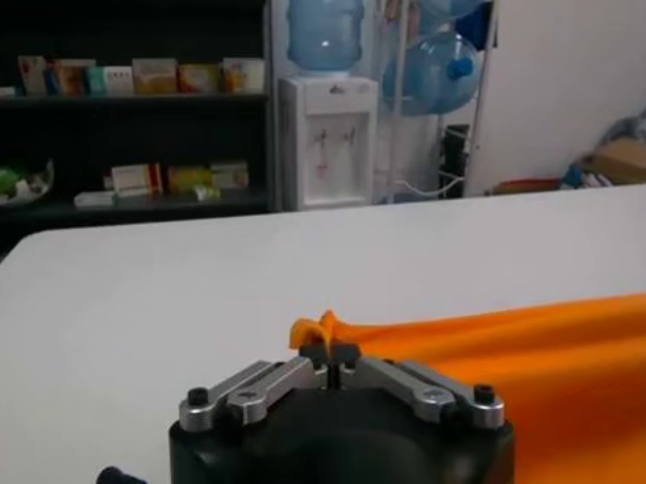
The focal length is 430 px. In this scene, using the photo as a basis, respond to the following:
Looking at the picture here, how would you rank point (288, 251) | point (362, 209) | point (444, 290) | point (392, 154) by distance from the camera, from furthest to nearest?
point (392, 154) → point (362, 209) → point (288, 251) → point (444, 290)

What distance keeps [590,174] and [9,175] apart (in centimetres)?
246.7

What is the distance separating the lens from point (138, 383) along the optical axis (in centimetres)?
30.5

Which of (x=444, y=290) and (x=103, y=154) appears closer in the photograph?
(x=444, y=290)

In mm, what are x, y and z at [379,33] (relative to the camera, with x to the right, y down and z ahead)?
(219, -816, 1705)

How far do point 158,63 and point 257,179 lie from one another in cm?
57.5

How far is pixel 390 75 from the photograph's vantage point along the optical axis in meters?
1.682

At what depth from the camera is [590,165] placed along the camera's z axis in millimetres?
2242

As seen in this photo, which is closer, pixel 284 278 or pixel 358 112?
pixel 284 278

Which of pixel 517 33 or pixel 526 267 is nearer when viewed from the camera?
pixel 526 267

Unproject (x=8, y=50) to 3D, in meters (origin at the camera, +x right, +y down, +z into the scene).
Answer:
(-1.095, -0.665, 1.452)

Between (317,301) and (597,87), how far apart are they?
7.782 feet

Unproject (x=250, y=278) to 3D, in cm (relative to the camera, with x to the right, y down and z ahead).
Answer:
(-7.5, 3.7, 44.2)

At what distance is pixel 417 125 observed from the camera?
2.009 m

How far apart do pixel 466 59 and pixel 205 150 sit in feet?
3.366

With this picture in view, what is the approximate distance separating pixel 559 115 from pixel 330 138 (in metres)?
1.334

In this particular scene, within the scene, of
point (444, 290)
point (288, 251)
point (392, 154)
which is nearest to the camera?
point (444, 290)

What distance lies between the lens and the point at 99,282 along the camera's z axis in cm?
43.1

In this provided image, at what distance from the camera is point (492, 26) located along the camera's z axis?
1538 millimetres

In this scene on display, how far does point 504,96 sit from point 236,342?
208.6 cm

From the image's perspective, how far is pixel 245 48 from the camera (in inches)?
64.79

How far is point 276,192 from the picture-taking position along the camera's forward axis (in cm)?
178.9

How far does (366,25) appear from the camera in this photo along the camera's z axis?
1.730 m
